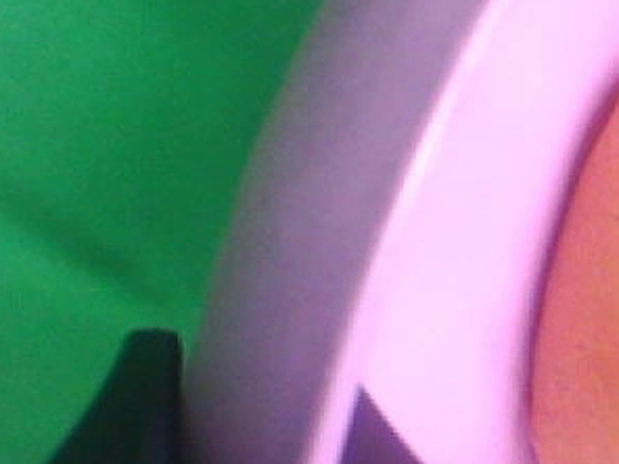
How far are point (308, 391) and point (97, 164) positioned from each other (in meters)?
0.179

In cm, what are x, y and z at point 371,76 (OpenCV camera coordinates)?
(0.6, -1.4, 9.4)

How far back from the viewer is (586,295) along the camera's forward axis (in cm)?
17.6

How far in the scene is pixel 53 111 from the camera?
241 mm

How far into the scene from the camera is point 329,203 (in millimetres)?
92

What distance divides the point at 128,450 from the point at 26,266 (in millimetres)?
169

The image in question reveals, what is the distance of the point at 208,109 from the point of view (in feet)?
0.919

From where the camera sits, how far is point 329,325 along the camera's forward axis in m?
0.088

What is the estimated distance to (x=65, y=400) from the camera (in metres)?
0.276

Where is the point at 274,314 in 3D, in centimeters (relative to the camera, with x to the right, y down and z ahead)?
(-0.3, 0.7, 9.3)

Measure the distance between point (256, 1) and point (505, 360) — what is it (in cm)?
14.2

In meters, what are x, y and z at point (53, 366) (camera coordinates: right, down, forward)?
(-0.066, 0.035, 0.268)

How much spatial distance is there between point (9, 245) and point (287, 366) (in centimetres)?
16.9

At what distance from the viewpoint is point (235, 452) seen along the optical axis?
9.3 centimetres

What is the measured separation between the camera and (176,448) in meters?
0.098

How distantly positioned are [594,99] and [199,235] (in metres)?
0.144

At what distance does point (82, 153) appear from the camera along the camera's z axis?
9.92 inches
